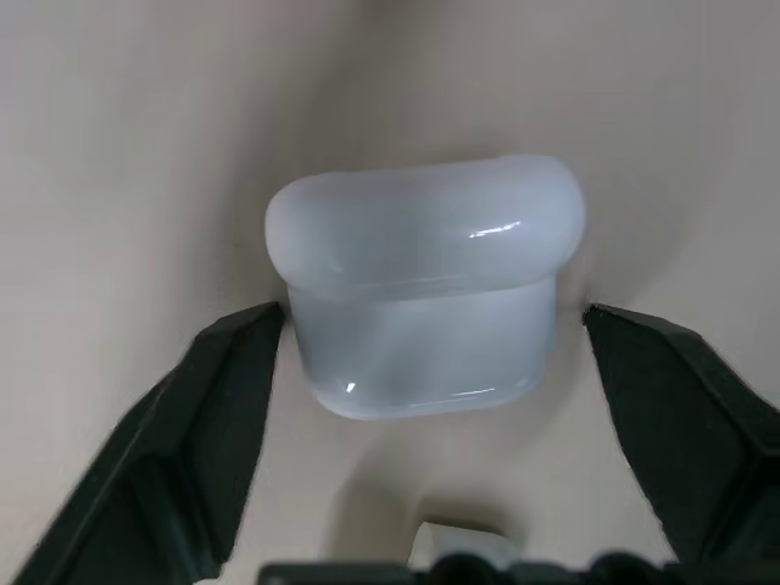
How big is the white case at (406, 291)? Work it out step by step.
True span ~ 4.8 cm
Edges: (291, 302), (556, 277)
Apparent span = sqrt((556 - 291)**2 + (302 - 277)**2) = 266 px
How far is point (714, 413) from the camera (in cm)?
6.6
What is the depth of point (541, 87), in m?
0.09
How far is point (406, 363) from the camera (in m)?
0.09
